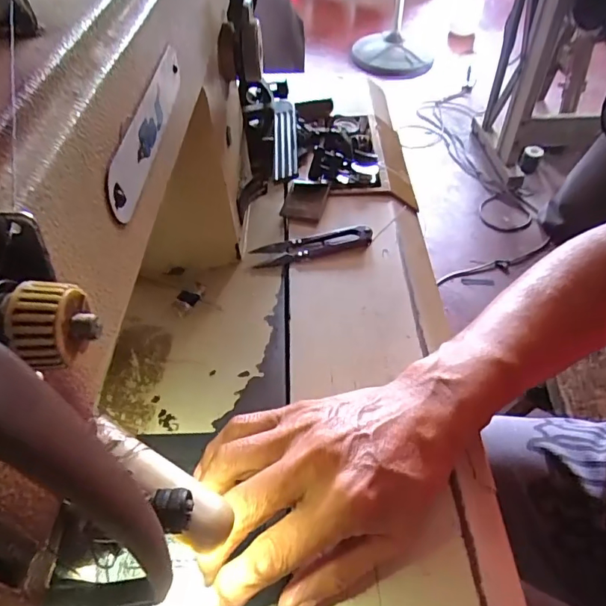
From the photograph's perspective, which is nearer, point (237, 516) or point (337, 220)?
point (237, 516)

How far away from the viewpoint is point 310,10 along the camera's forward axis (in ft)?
7.699

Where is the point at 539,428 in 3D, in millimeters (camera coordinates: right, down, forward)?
(228, 121, 459)

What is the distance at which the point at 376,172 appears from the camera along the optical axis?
46.7 centimetres

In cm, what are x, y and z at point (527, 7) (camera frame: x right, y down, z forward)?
(65.5, -85.9, 140.1)

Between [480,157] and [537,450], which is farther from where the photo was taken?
[480,157]

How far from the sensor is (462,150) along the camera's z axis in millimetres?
1839

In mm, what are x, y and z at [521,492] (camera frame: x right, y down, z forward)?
(193, 167, 421)

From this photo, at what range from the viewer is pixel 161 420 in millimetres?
298

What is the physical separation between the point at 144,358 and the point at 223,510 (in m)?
0.192

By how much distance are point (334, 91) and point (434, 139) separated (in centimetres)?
61.2

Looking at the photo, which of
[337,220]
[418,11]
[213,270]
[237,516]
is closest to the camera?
[237,516]

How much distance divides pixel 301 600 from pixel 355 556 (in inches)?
1.21

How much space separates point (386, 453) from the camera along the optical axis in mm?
227

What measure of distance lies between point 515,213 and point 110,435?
169.2 centimetres

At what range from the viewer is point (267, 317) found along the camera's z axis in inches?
13.96

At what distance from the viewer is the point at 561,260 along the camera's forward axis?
0.331 metres

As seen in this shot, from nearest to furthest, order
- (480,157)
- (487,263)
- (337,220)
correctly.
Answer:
(337,220) → (487,263) → (480,157)

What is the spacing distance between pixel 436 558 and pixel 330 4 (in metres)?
2.852

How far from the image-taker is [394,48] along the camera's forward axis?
7.052 feet

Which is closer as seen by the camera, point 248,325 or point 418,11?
point 248,325

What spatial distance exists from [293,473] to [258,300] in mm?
171

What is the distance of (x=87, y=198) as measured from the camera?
0.132 meters
